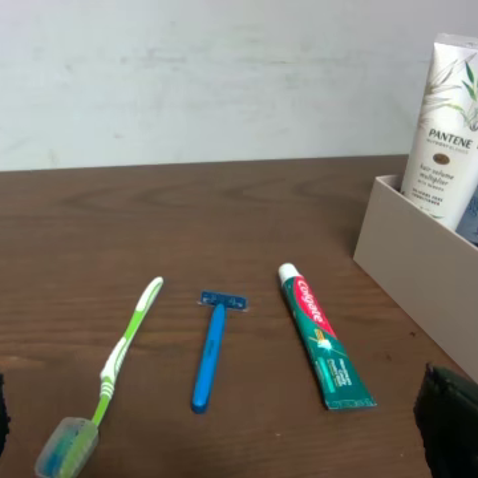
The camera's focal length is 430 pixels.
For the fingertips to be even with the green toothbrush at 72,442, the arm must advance 99 mm.
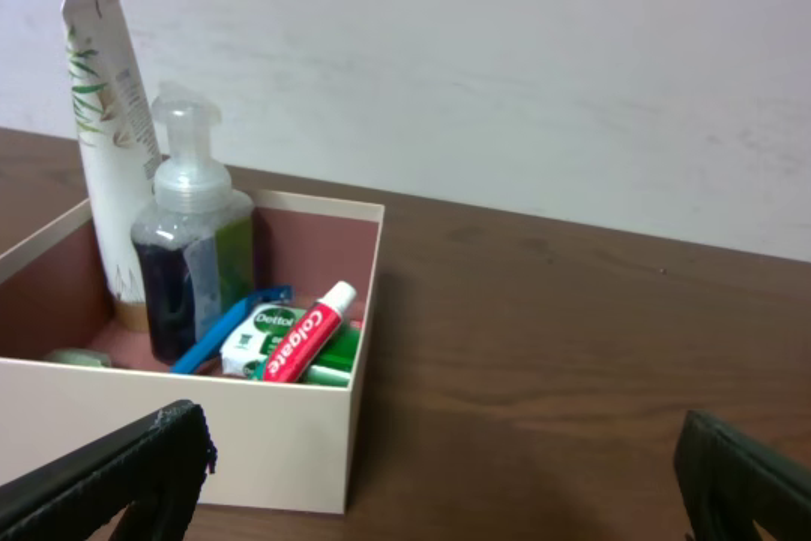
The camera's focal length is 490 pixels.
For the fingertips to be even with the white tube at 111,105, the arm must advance 196 mm.
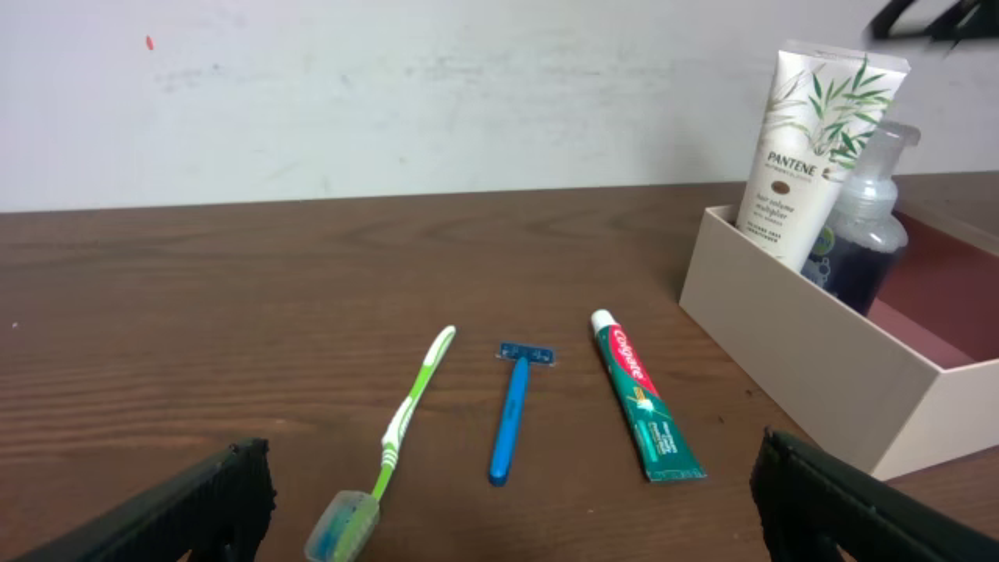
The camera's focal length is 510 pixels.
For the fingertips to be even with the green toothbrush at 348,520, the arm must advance 99 mm.
